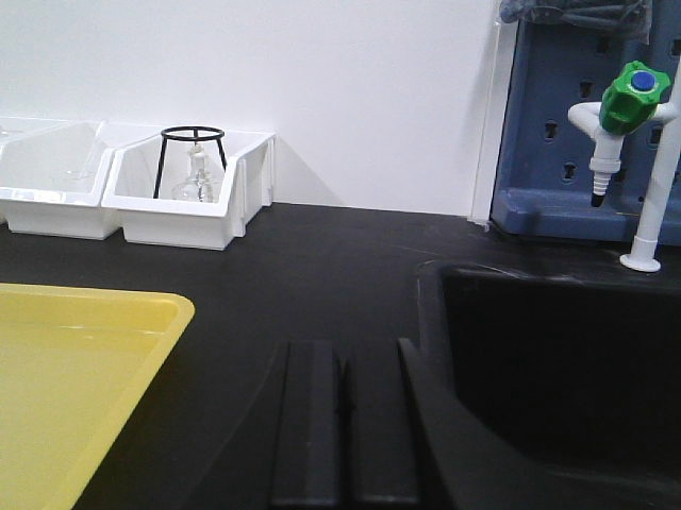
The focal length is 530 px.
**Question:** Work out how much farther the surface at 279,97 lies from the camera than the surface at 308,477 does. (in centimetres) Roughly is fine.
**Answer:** approx. 72 centimeters

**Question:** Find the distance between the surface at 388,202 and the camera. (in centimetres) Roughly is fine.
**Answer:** approx. 83 centimeters

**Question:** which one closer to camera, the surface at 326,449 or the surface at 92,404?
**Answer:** the surface at 326,449

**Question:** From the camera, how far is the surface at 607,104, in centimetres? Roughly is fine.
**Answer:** approx. 44 centimeters

